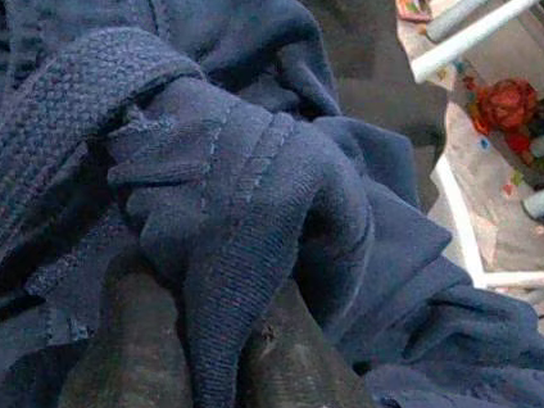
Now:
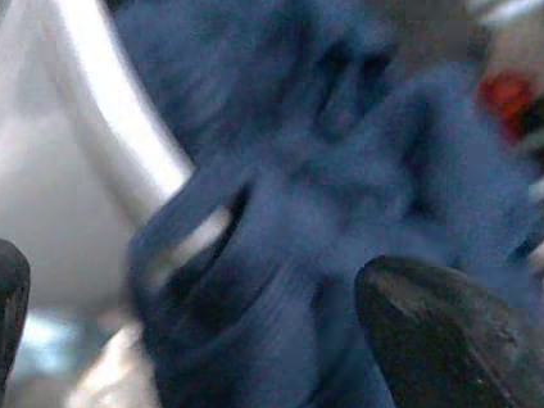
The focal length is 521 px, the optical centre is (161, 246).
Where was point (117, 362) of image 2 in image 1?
out of view
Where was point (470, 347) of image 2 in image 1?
on the gripper
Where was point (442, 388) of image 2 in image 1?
on the gripper
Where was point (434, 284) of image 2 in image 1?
on the gripper
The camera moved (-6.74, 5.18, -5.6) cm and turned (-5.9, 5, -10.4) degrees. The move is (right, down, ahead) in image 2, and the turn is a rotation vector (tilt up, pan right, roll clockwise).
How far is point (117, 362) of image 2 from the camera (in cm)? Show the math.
Match in image 1: out of view, so can't triangulate
Estimated depth ~ 79.5 cm
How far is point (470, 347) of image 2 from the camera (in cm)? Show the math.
Match in image 1: it moves with the camera, so can't triangulate
Estimated depth ~ 6.6 cm
